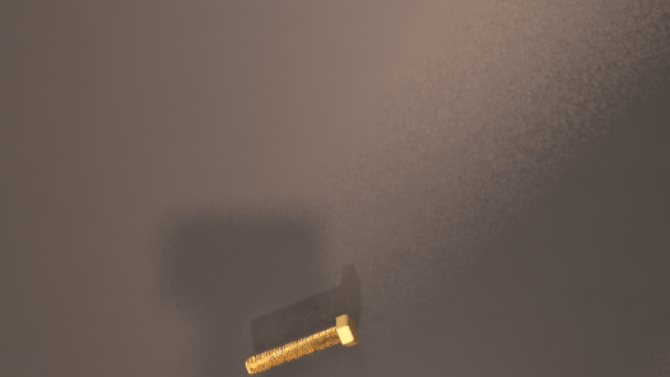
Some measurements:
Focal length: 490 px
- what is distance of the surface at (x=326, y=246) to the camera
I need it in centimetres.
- It's 17.1 cm away.
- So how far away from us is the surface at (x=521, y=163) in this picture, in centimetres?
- Estimated at 15.6 cm.
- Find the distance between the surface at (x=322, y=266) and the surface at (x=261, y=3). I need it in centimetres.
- Close to 9.4 cm.
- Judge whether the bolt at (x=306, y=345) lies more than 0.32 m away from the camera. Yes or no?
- no
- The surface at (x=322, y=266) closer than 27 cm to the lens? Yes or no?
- yes
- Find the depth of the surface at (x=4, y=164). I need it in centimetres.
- 19.8 cm from the camera.
